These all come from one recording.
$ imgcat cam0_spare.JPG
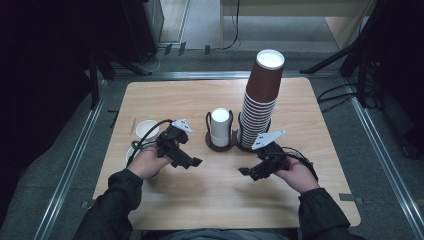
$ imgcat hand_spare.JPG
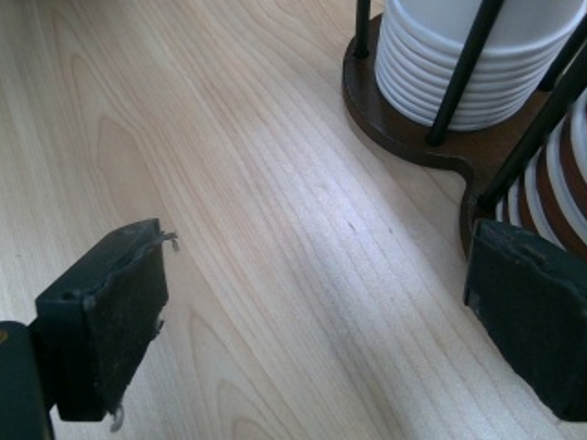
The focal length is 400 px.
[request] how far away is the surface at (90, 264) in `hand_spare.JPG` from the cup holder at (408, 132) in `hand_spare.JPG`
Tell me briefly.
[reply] Around 0.156 m, point to point.
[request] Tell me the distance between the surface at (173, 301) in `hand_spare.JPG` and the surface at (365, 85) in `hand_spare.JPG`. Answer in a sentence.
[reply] I'd say 0.141 m.
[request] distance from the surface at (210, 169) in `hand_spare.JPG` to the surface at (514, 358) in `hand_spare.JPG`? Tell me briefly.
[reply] Approximately 0.158 m.
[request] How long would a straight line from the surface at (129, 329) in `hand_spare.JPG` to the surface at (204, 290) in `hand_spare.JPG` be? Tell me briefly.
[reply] approx 0.101 m
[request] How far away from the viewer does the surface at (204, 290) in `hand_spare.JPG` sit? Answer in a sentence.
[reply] It's about 0.174 m away.
